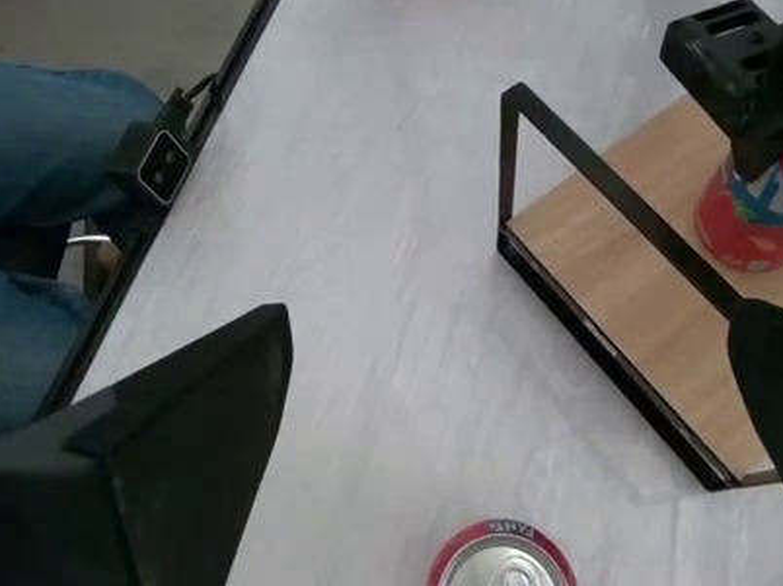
To aim at the silver-and-red cola can at (497, 555), must I shift up or down in what my camera sees? Answer in JSON. Answer: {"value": "down"}
How far away along the pointing direction is the silver-and-red cola can at (497, 555) from the gripper fingertips (cm)? Answer in JSON. Answer: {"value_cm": 10.4}
